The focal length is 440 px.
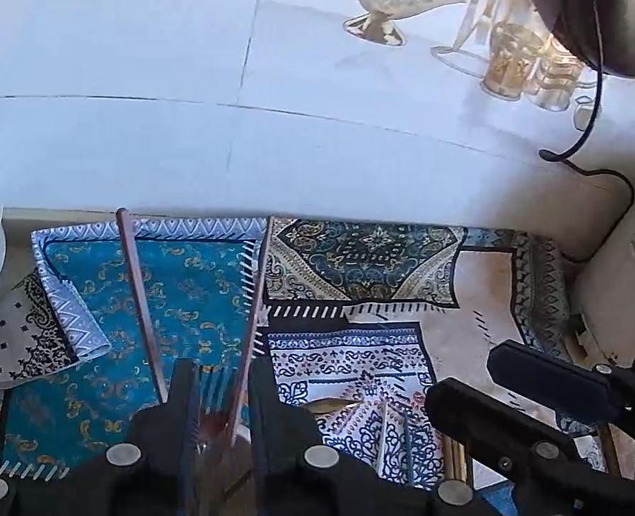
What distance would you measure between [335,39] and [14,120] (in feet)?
0.911

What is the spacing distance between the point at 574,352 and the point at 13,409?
0.653 meters

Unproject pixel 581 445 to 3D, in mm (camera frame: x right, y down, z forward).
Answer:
(326, 212, 411)

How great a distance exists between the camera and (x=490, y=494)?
1.140 feet

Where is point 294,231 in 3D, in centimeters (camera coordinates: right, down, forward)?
(-2.3, -2.6, 43.2)

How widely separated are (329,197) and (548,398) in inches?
12.62

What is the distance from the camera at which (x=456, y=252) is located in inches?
20.24

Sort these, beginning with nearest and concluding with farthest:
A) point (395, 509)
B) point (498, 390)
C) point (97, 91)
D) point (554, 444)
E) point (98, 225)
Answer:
point (395, 509)
point (554, 444)
point (97, 91)
point (98, 225)
point (498, 390)

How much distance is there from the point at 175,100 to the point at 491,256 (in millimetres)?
418

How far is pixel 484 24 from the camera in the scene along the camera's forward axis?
0.321m

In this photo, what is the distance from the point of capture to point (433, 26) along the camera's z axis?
0.318 meters

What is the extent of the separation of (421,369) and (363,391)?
0.077 meters

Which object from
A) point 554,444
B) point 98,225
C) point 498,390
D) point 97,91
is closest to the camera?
point 554,444

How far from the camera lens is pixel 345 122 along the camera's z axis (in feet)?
1.227

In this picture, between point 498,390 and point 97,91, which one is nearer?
point 97,91

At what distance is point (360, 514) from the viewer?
0.064 m

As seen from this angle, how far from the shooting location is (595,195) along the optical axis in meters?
0.512

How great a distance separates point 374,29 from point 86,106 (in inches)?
9.55

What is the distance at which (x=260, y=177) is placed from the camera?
39.9cm

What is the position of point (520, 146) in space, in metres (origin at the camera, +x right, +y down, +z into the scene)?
(0.227, -0.119, 0.430)

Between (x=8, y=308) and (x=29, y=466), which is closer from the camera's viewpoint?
(x=29, y=466)

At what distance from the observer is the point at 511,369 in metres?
0.155

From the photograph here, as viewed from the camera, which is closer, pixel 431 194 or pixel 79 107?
pixel 79 107
